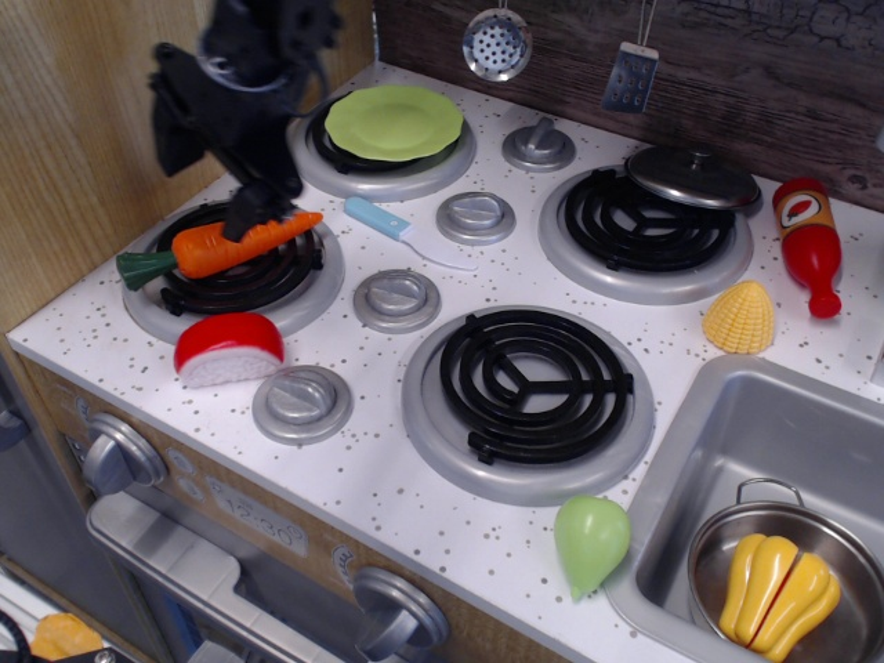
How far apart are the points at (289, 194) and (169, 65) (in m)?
0.088
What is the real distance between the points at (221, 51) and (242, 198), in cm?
7.5
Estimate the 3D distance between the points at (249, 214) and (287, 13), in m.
0.120
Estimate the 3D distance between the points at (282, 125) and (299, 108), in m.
0.012
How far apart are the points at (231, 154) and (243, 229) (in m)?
0.039
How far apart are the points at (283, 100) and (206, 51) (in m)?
0.047
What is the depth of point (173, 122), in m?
0.418
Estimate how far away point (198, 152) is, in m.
0.463
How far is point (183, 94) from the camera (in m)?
0.404
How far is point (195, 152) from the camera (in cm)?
46.1
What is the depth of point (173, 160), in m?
0.449
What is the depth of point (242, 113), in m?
0.380
